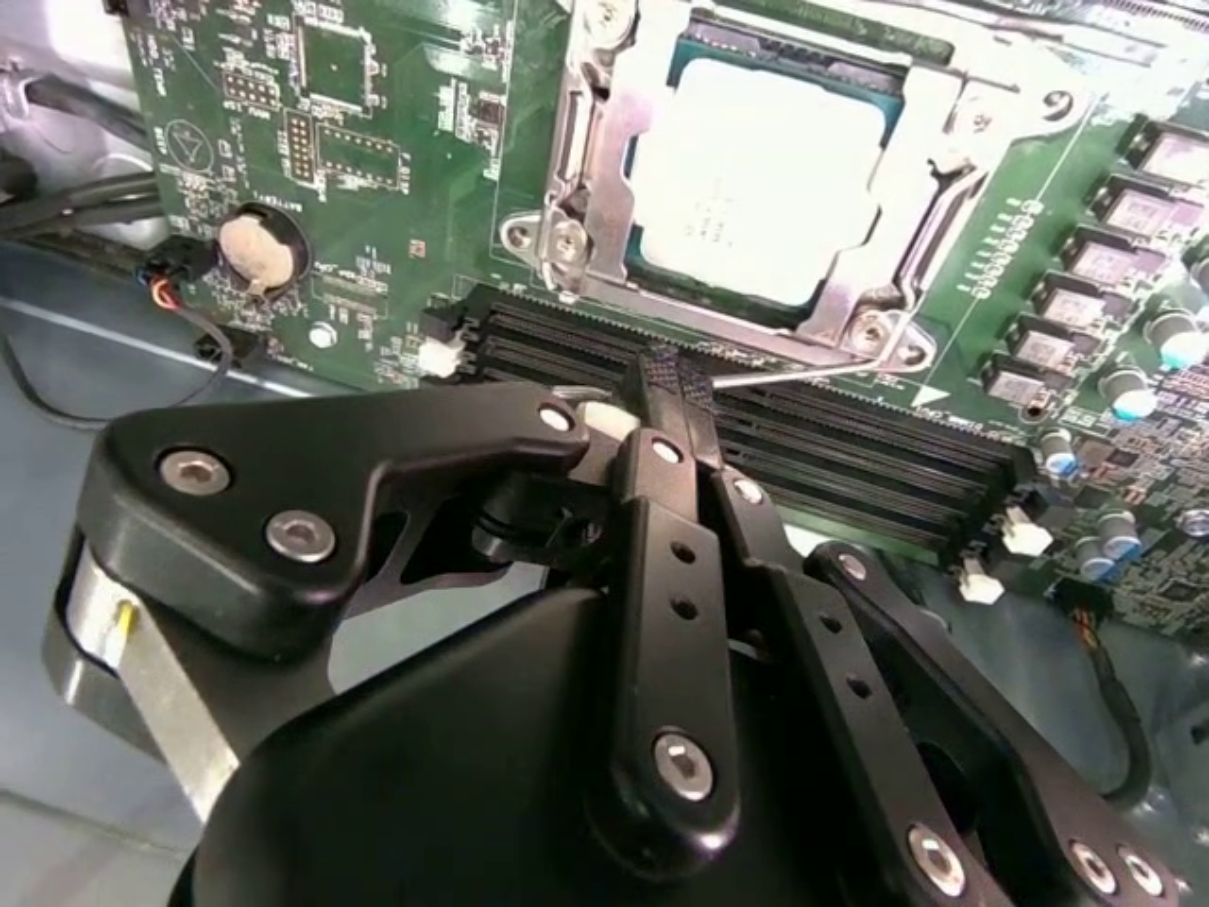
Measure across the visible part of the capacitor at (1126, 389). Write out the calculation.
Real span ≈ 1.2 cm
Edge pixels: (1115, 369), (1142, 419)
Apparent span = sqrt((1142 - 1115)^2 + (419 - 369)^2) = 57 px
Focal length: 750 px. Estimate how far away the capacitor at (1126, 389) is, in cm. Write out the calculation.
Depth = focal length * real span / apparent span = 750 * 1.2 / 57 = 15.8 cm
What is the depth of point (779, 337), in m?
0.172
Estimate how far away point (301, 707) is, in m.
0.067
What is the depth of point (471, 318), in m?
0.178
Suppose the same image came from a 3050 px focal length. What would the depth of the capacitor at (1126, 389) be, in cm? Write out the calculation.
Depth = focal length * real span / apparent span = 3050 * 1.2 / 57 = 64.2 cm
